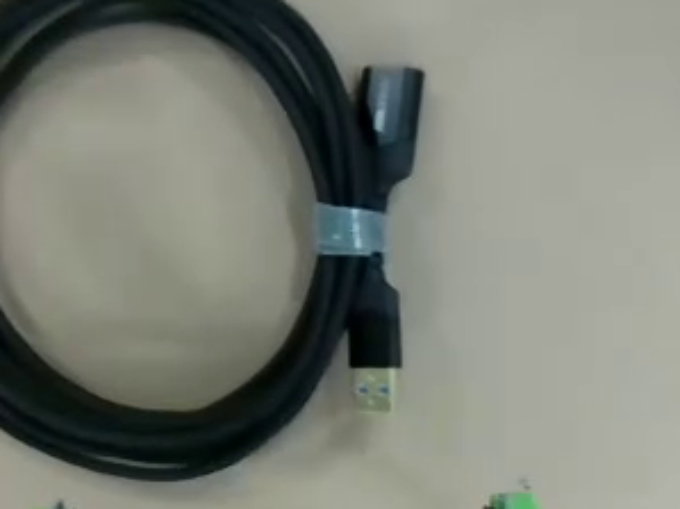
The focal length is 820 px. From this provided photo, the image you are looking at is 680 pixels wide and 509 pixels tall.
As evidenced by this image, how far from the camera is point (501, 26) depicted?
0.781 feet

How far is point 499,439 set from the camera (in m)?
0.24

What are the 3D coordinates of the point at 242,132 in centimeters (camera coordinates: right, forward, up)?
(-2.8, 24.1, 3.6)

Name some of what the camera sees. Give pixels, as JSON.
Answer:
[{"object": "tied cable", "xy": [342, 228]}]

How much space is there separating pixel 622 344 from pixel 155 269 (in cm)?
14.2

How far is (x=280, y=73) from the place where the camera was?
222mm

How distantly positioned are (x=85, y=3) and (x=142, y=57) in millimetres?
24

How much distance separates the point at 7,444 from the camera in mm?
245

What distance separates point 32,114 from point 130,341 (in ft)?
0.25

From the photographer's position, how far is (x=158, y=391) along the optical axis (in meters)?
0.24

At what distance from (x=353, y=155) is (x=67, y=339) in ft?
0.34

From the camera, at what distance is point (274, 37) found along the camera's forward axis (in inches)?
8.75

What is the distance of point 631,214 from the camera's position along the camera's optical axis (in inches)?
9.36

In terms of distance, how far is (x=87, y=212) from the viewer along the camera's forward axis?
24.2 cm

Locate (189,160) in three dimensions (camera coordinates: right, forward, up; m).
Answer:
(-0.044, 0.241, 0.028)
